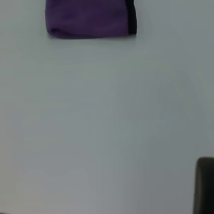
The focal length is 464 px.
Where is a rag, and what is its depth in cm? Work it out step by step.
Position in the image: (92, 1)
Edge pixels: (45, 2), (133, 0)
Size in pixels = √((133 − 45)² + (2 − 0)²) = 88 px
True size ≈ 11.0 cm
Distance = focal length × true size ÷ size in pixels = 464 × 11.0 ÷ 88 = 58.0 cm
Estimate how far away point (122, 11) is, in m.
0.581
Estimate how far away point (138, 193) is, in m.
0.473
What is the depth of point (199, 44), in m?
0.575
